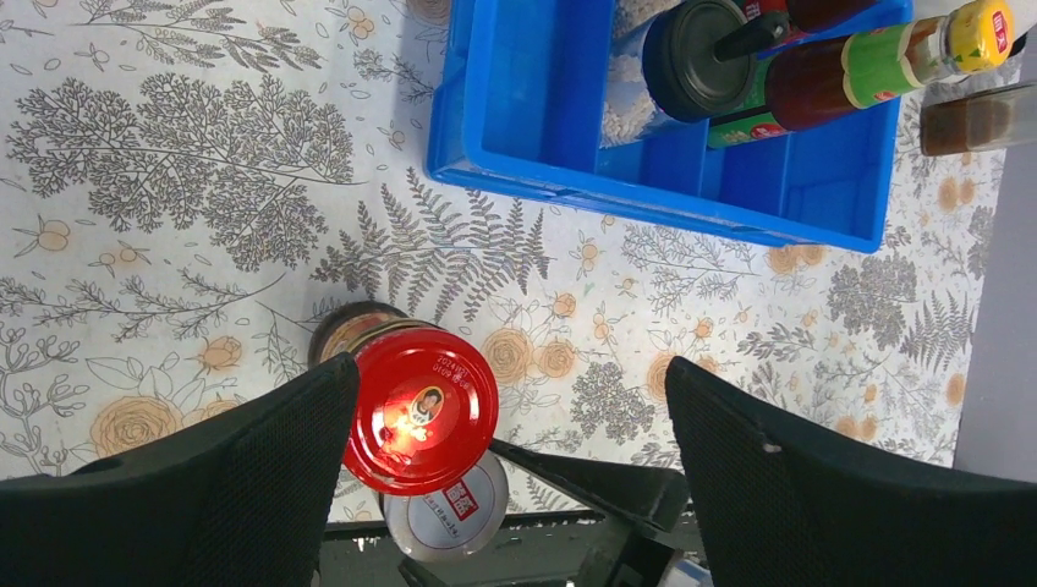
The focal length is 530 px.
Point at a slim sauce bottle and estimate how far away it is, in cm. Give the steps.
Position in the image: (844, 73)
Edges: (849, 36), (867, 106)
Apparent span = sqrt((867 - 849)**2 + (106 - 36)**2) = 72 px
Physical span ~ 4.0 cm
Depth = focal length * physical span / apparent span = 530 * 4.0 / 72 = 29.4 cm
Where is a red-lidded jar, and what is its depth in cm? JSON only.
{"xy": [426, 404], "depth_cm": 20.1}
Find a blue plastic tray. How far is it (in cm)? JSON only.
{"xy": [512, 37], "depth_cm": 34.5}
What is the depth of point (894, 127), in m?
0.401
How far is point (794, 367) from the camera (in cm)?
50.3
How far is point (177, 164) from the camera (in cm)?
27.3
